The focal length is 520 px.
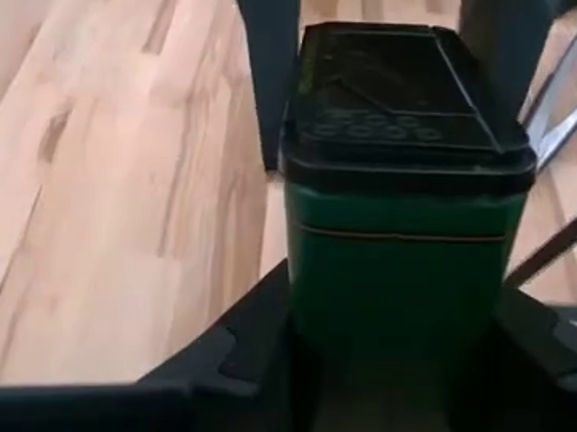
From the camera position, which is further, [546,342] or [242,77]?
[242,77]

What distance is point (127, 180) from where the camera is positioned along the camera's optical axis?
0.331 meters

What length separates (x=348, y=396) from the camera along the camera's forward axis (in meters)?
0.078

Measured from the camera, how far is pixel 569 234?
0.241 meters

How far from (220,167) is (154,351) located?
126 mm

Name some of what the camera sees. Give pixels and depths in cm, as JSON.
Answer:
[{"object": "dark green square tin", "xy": [399, 205], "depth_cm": 6.1}]

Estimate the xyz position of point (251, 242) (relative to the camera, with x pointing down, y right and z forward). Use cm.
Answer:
(1.6, -2.2, 32.2)

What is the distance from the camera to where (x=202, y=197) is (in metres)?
0.333

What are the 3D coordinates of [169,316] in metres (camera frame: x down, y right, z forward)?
(0.055, -0.064, 0.290)

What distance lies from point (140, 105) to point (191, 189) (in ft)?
0.257

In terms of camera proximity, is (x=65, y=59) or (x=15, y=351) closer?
(x=15, y=351)

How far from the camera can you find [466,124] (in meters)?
0.064

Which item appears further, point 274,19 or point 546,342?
point 274,19

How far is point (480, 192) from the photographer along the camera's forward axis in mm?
59

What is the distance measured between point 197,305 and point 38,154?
0.463 ft

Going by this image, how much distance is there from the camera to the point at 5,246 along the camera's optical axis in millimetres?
296

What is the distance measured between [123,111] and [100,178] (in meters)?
0.057

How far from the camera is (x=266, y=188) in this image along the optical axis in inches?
13.53
